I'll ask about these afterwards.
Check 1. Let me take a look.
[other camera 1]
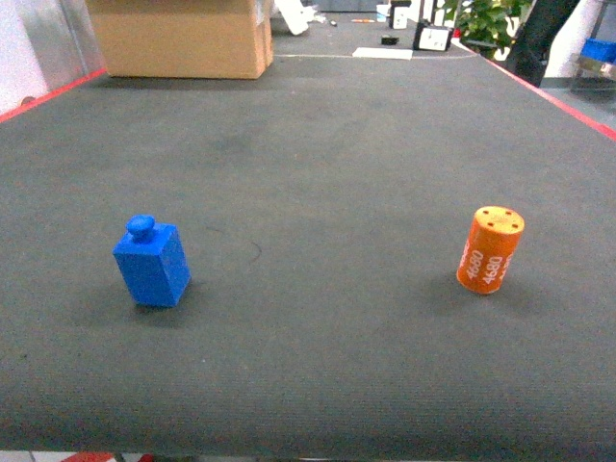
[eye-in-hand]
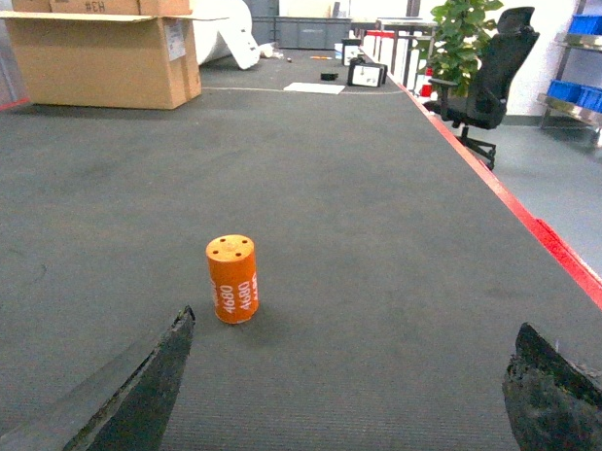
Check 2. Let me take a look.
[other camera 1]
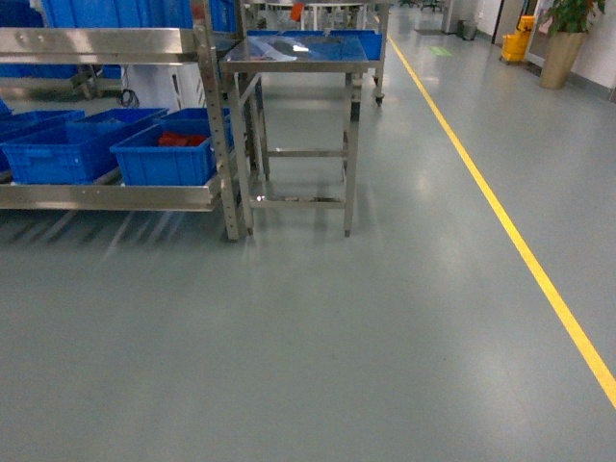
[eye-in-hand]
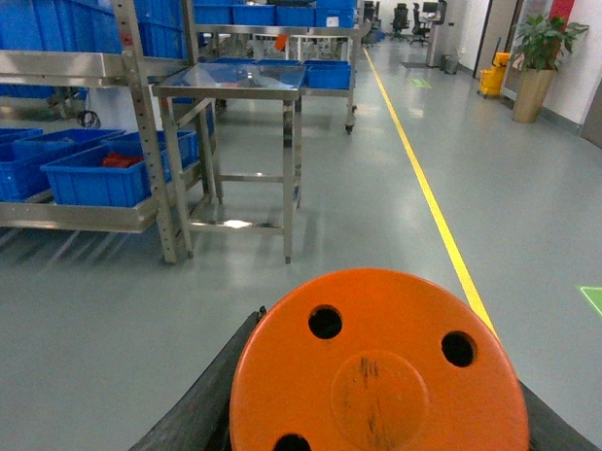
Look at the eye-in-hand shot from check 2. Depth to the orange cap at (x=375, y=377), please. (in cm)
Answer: 6.6
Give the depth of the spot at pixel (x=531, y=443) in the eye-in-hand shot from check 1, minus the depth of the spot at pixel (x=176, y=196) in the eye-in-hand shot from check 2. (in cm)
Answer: -162.6
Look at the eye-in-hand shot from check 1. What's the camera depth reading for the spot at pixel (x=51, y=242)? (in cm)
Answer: 52.6
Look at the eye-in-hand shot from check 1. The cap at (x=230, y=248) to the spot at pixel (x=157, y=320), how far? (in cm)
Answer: 11.3
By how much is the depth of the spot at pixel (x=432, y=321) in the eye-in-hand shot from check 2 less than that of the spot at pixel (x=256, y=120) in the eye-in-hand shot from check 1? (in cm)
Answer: 102.6
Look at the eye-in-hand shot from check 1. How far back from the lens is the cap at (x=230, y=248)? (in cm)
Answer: 37.3
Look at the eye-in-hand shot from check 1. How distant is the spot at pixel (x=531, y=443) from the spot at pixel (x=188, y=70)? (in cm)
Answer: 135.2
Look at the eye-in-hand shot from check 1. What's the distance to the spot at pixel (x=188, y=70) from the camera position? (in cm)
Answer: 125.4
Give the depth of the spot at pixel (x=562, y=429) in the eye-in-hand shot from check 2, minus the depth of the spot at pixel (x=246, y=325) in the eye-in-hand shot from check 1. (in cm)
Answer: -32.7
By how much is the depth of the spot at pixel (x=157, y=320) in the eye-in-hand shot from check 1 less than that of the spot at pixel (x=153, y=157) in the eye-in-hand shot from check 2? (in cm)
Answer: 114.1
